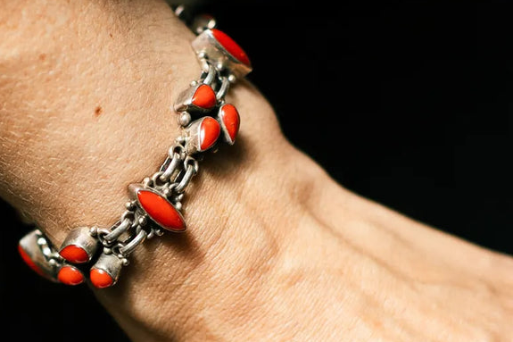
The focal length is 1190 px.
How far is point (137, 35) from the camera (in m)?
0.247
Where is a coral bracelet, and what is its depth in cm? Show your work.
Pixel: (163, 183)
Edges: (72, 282), (244, 52)
Span in the image = sqrt((244 - 72)^2 + (282 - 52)^2) = 287 px
True span ≈ 6.0 cm
Distance from the camera = focal length * true span / span in the image = 1190 * 6.0 / 287 = 24.9 cm
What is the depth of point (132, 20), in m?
0.247
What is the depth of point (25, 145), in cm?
24.1
